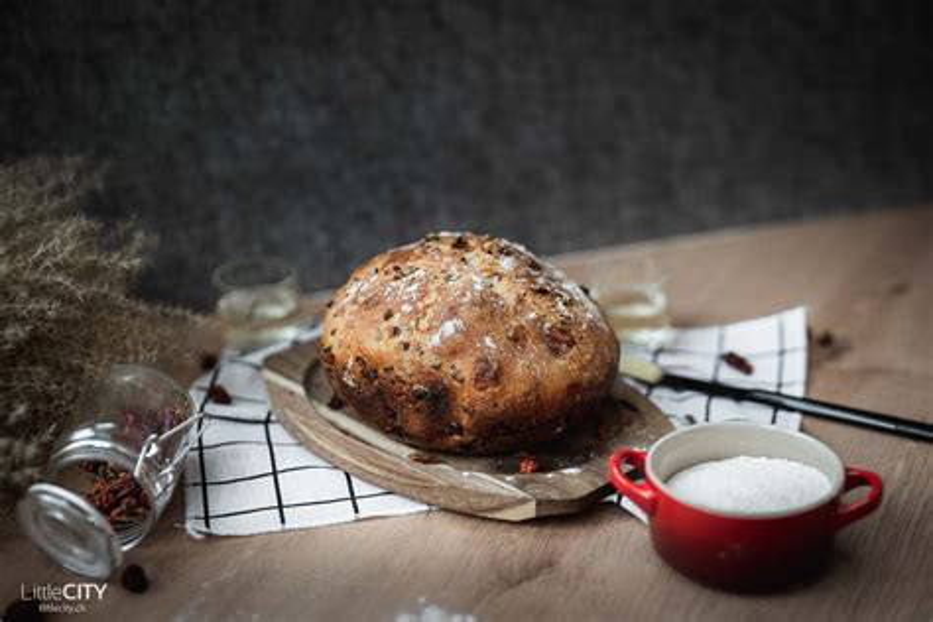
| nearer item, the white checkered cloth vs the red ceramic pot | The red ceramic pot |
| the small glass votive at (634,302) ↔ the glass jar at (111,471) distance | 45.9 cm |
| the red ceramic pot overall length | 14.9 cm |
